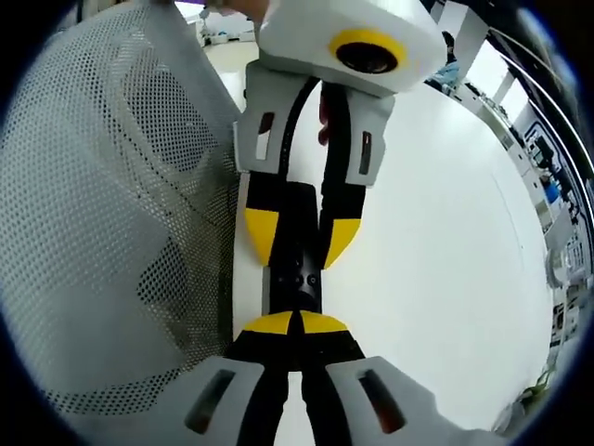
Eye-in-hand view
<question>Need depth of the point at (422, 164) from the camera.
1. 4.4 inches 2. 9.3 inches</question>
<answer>2</answer>
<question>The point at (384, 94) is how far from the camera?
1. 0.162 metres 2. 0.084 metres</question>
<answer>2</answer>
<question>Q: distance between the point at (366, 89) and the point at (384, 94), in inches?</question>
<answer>0.4 inches.</answer>
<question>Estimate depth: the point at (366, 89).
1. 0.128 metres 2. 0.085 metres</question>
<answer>2</answer>
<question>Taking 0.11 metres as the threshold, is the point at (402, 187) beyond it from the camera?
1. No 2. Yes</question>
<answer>2</answer>
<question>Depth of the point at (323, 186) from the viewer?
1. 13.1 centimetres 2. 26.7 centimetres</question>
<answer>1</answer>
